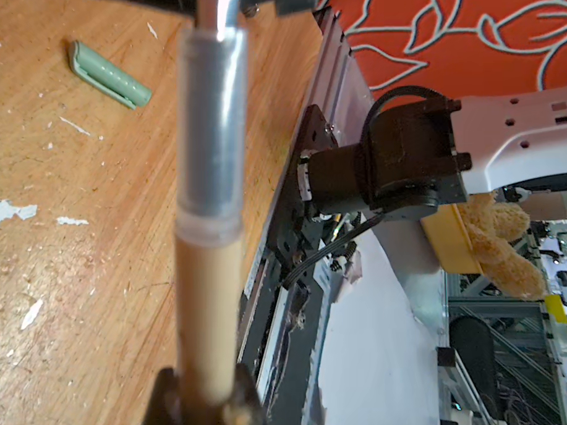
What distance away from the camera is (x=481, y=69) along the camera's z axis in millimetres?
671

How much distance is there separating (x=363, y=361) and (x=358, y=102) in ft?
1.098

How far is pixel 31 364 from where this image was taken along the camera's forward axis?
18.7 centimetres

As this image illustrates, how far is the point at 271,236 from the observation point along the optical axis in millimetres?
388

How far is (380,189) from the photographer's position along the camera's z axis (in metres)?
0.382

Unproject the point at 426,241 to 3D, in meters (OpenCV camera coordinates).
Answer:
(0.251, 0.041, 0.859)

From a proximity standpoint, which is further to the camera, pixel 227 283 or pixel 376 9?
pixel 376 9

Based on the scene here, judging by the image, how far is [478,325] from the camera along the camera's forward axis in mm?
1495

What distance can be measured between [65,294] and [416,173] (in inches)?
10.97

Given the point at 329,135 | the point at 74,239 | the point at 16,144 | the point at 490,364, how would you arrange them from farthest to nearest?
the point at 490,364
the point at 329,135
the point at 74,239
the point at 16,144

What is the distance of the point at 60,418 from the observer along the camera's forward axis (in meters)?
0.199

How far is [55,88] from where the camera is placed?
0.686ft

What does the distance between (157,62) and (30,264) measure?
162 millimetres

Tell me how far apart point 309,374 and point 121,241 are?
0.238 metres

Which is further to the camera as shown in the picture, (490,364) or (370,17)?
(490,364)

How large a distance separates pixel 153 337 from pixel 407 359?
0.480 metres

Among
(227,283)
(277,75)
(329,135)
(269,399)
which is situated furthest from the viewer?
(329,135)

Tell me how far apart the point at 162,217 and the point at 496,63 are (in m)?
0.582

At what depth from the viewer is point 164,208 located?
275mm

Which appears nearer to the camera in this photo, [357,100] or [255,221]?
[255,221]

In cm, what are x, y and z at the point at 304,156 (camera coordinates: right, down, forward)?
(1.9, -5.6, 44.3)

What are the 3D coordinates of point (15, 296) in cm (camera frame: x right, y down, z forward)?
(-12.7, 3.8, 18.2)

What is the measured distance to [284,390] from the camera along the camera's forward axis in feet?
1.235
